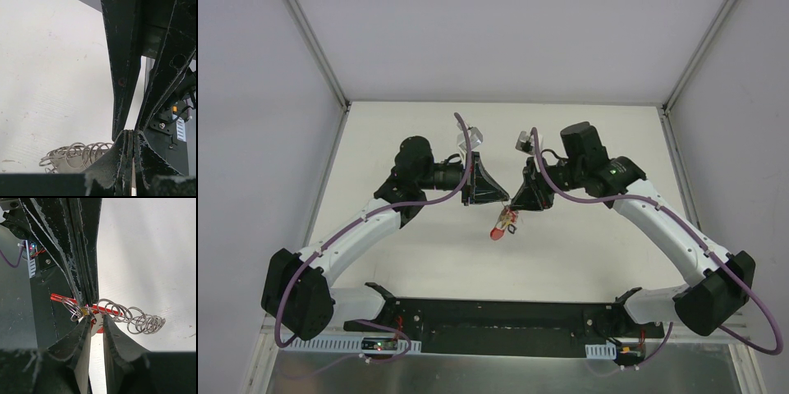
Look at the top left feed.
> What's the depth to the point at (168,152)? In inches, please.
19.5 in
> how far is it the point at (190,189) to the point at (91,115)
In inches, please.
17.5 in
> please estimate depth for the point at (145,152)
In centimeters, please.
9.7 cm
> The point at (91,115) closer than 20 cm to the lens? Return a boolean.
false
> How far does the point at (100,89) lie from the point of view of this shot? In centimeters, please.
52.1 cm
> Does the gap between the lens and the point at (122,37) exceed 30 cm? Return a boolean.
false
